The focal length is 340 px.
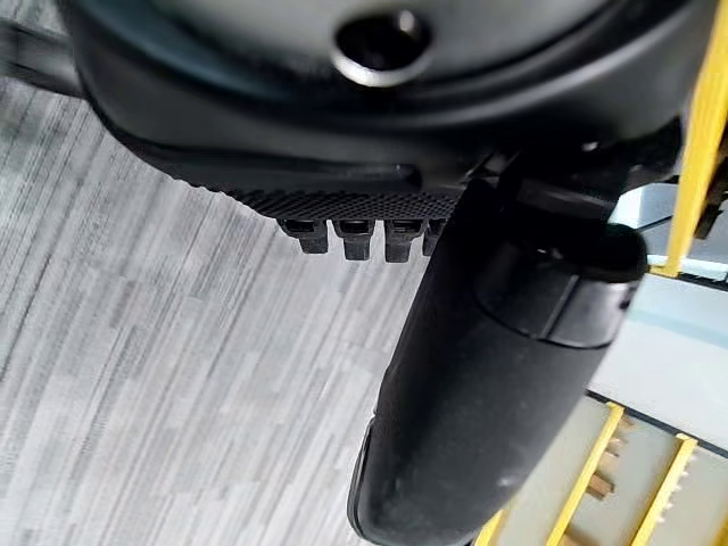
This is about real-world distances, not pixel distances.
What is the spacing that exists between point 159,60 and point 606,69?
0.06 m

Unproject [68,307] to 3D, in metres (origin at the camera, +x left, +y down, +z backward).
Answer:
(0.476, 0.028, -0.524)

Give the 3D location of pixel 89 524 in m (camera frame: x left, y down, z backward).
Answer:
(0.581, 0.470, -0.676)

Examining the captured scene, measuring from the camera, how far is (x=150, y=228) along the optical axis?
0.56 metres

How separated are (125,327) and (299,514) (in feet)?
3.25

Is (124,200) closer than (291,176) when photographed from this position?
No

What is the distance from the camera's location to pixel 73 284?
20.38 inches

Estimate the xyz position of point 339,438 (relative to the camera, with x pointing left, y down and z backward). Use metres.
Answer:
(0.147, 0.540, -1.246)

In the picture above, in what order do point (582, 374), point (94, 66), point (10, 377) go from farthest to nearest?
point (10, 377)
point (582, 374)
point (94, 66)

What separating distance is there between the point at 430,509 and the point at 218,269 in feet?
2.25

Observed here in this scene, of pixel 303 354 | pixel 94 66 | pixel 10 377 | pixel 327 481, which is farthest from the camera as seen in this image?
pixel 327 481

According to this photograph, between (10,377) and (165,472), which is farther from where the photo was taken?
(165,472)

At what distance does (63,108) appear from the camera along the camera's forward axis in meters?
0.44

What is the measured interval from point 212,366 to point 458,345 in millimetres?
799

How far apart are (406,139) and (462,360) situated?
0.04 m

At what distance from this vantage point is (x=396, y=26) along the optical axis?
0.135ft

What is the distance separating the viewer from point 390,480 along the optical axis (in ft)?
0.26

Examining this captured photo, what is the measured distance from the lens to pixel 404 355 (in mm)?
75

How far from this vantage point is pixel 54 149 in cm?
44.8

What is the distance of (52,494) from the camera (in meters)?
0.60

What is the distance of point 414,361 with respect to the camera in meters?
0.07

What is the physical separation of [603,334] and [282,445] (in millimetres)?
1112

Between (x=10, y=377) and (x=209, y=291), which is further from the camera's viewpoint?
(x=209, y=291)
